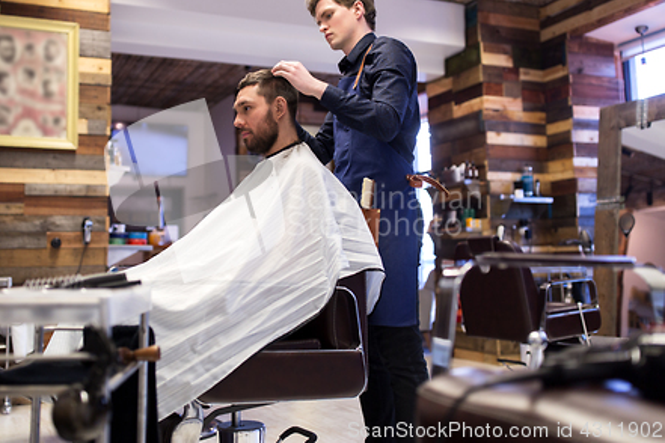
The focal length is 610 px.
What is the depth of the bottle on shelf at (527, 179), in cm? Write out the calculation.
Endpoints: (527, 165), (527, 197)
Real size ≈ 26.2 cm
Size in the image = 197 - 165 = 32 px
Distance = focal length × real size / size in the image = 610 × 26.2 / 32 = 499.4 cm
